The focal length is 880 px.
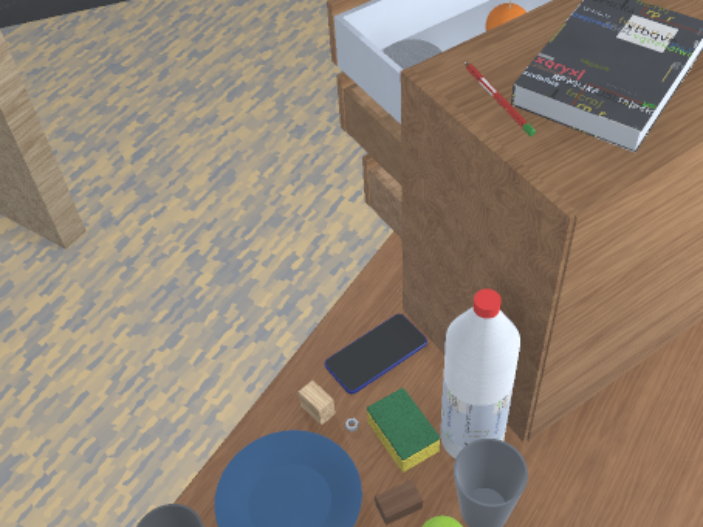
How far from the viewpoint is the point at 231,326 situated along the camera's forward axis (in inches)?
87.31

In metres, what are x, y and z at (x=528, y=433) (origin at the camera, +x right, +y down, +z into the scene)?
(0.241, 0.231, 1.189)

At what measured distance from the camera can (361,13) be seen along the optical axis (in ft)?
3.755

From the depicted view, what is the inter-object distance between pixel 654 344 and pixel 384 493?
0.449 metres

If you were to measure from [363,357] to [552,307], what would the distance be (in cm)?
39.9

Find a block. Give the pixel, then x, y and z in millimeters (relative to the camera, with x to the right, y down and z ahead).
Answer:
[398,502], at (61, 308, 1131)

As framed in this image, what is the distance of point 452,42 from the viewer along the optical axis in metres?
1.211

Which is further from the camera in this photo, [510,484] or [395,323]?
[395,323]

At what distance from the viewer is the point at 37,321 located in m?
2.258

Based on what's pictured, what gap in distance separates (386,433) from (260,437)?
0.172 metres

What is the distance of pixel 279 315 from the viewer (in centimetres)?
223.1

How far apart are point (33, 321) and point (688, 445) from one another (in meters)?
1.659

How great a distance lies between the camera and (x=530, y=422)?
1167 millimetres

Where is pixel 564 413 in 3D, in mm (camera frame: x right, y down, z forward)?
(297, 208, 1215)

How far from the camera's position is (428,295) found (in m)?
1.246

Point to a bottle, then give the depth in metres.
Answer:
(477, 374), 1.015 metres

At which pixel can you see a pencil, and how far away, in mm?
(500,99), 954 mm

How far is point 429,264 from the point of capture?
119.1cm
